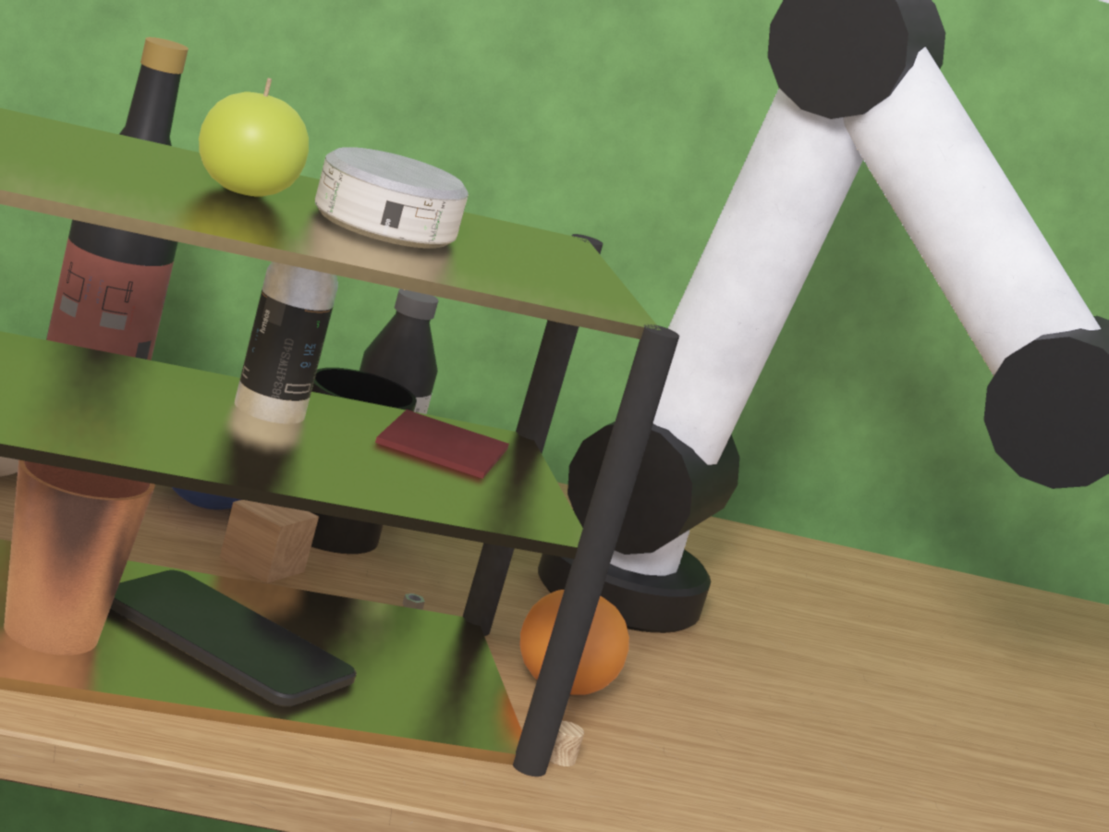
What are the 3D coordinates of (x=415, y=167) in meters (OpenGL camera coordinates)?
(-0.082, 0.145, -1.249)

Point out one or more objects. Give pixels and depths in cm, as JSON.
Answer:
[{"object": "can", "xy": [391, 198], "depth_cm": 119.6}, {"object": "tile", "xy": [443, 443], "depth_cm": 132.3}]

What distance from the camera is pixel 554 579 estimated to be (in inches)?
60.34

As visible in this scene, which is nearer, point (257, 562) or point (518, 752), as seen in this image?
point (518, 752)

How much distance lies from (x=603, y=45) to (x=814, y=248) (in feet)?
1.316

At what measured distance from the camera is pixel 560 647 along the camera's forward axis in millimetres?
1236

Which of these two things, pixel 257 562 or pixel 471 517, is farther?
pixel 257 562

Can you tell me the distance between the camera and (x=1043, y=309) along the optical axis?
133.5cm

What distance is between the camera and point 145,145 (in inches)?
49.98

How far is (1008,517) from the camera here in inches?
77.55

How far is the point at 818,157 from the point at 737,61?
39.8 cm

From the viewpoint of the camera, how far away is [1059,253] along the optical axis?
6.203 ft

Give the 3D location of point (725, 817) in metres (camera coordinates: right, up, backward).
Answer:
(0.103, -0.241, -1.279)

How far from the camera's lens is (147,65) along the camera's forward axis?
1476mm

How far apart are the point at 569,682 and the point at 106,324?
0.472 m

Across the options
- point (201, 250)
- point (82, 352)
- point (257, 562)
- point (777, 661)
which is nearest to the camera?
point (82, 352)

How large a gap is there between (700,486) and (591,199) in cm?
41.2

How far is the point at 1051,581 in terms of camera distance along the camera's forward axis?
1997 mm
